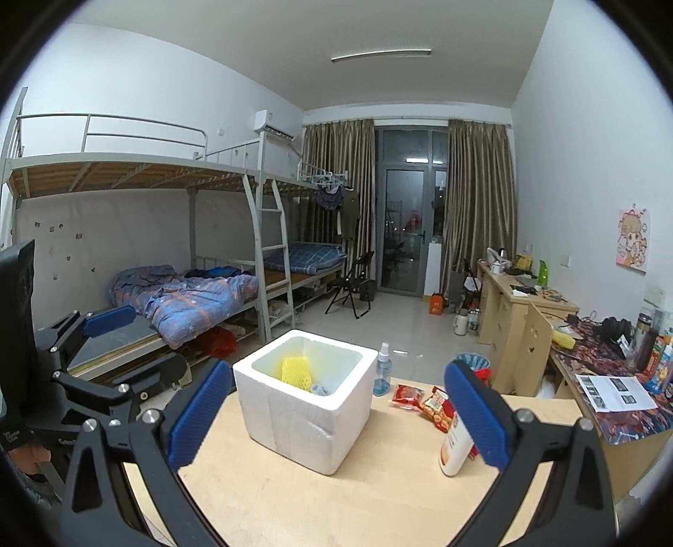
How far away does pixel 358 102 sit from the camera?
328.8 cm

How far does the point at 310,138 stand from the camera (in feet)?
12.288

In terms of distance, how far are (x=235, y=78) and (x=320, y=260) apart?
8.965 ft

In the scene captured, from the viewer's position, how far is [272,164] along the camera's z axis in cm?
330.0

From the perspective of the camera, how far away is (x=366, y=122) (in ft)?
10.893

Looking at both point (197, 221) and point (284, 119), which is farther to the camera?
point (284, 119)

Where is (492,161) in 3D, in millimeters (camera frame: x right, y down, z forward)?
(2131, -1716, 2755)

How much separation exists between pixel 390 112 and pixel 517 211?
7.637 feet

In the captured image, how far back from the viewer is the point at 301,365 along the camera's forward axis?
0.459m

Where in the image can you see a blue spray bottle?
(381, 370)

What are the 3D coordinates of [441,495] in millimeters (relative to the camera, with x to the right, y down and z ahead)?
(160, 317, 272)

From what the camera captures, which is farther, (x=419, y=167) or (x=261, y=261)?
(x=419, y=167)

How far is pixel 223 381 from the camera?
3.86 inches

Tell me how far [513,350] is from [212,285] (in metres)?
2.002

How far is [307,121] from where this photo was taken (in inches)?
146.07

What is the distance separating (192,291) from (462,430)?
1558mm

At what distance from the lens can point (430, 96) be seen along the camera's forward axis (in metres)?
2.760

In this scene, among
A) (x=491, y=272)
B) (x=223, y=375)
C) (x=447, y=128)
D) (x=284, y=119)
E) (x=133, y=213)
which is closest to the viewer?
(x=223, y=375)
